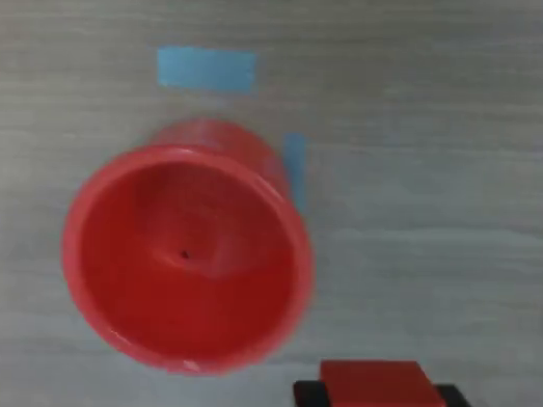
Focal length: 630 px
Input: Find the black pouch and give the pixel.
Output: I don't see the black pouch anywhere in the frame.
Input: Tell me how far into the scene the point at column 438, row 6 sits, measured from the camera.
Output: 27.0 centimeters
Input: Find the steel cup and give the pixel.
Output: This image doesn't seem to have a steel cup in it.
